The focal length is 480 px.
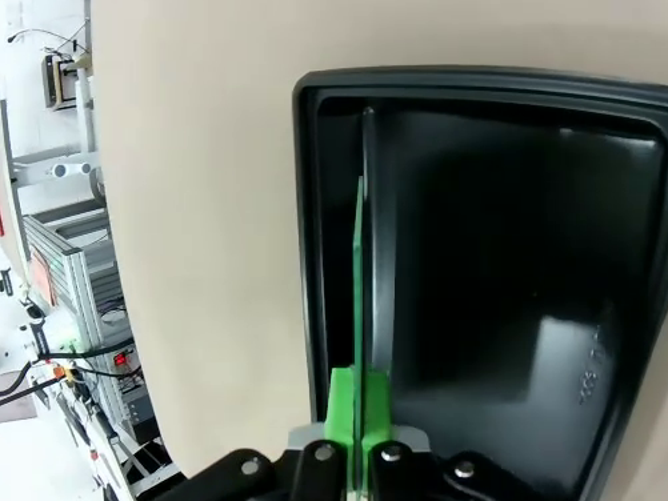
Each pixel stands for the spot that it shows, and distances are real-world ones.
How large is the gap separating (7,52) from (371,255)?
2991 millimetres

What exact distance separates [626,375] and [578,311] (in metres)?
0.035

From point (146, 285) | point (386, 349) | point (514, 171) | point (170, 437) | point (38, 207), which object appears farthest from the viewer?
point (38, 207)

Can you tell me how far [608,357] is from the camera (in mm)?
142

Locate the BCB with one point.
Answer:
(358, 285)

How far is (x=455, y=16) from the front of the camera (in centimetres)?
15.3

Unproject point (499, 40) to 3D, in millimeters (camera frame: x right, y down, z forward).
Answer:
(55, -72, 145)

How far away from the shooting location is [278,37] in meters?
0.218

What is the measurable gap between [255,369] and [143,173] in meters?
0.180

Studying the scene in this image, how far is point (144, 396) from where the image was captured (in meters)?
1.506

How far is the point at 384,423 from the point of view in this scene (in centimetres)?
11.8

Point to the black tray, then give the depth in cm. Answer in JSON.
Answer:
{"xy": [487, 79], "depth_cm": 12.1}

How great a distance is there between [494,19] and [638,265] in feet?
0.309

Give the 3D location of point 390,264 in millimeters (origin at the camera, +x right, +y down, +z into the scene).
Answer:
(24, 6, 202)

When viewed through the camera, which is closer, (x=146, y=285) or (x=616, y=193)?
(x=616, y=193)

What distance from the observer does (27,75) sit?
2295mm

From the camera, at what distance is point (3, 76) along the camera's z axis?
2.187 metres

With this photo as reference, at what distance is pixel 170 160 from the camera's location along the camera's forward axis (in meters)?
0.324

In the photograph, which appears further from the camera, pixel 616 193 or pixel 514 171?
pixel 514 171
